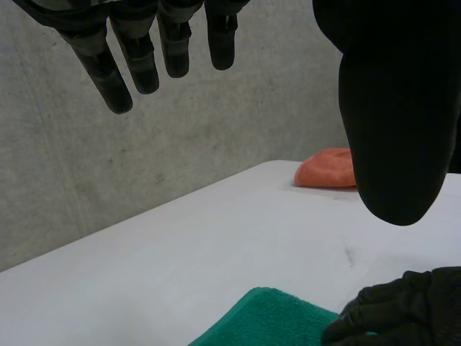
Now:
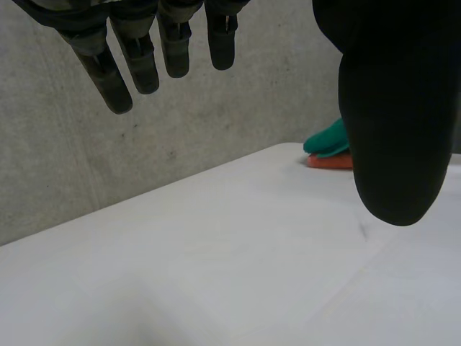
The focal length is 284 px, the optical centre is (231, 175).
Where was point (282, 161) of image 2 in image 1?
[269, 181]
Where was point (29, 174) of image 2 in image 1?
[15, 203]
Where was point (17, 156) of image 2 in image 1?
[3, 186]
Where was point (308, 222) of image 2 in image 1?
[296, 246]
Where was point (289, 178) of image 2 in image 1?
[276, 199]
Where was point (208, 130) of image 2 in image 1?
[196, 152]
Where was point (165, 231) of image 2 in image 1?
[155, 258]
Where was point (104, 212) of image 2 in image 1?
[92, 238]
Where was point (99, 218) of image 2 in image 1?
[87, 246]
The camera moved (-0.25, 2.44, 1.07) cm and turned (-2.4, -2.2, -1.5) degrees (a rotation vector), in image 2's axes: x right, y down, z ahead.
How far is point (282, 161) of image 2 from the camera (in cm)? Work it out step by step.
In image 1: (269, 181)
Lens distortion: small
Corrected for the turn = (269, 181) rotated by (2.4, 2.2, 1.5) degrees = (280, 170)
Disparity in y = 170 - 161 = 9 px, too small to triangulate
Estimated depth ~ 78.8 cm
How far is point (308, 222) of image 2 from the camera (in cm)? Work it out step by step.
In image 1: (296, 246)
Lens distortion: small
Corrected for the turn = (296, 246) rotated by (2.4, 2.2, 1.5) degrees = (305, 236)
Disparity in y = 236 - 222 = 14 px
Pixels from centre = 236 - 175 = 61 px
Depth = (focal length * move down - pixels from centre * move ahead) / disparity = (284 * 2.44 - 61 * 1.07) / 14 = (692.96 - 65.27) / 14 = 627.69 / 14 = 44.8 cm
